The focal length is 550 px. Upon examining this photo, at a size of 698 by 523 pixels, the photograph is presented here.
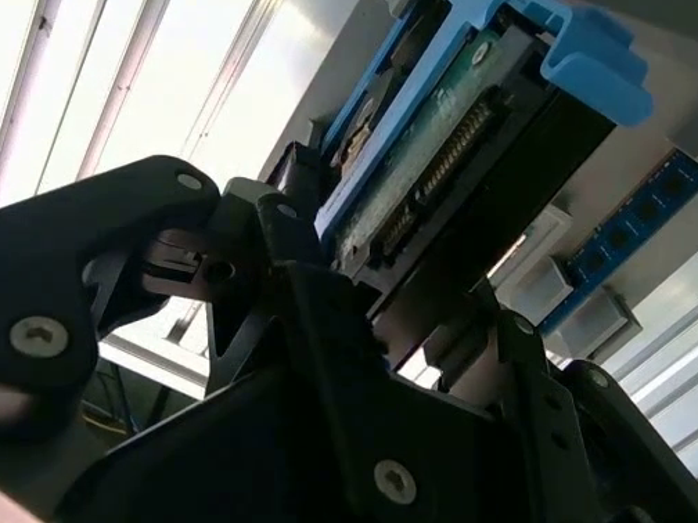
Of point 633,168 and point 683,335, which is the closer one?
point 633,168

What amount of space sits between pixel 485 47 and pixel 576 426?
7.2 cm

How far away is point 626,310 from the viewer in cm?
28.7

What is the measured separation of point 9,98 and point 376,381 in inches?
10.14

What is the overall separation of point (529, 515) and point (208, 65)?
226 mm

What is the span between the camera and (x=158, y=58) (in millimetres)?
241

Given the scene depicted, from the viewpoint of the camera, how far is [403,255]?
10.7 centimetres

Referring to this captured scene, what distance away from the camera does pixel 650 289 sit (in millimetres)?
296

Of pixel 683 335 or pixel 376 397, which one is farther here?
pixel 683 335

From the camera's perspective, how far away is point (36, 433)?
62 millimetres

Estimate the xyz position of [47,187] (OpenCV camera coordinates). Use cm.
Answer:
(-15.5, -3.8, 27.7)

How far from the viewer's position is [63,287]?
7.1 centimetres

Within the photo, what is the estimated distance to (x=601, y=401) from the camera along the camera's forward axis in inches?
4.34

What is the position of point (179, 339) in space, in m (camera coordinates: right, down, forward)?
(-0.103, 0.047, 0.331)

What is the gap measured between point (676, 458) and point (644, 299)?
0.228 m

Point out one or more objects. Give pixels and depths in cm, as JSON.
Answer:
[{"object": "blue memory stick", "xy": [646, 224], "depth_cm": 24.8}, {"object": "disk", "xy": [528, 180], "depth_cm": 9.5}, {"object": "ribbed metal table", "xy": [65, 42], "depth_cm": 23.8}]

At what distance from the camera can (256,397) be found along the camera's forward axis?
7.6 cm

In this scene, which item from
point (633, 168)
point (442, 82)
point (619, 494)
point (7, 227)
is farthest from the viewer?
point (633, 168)
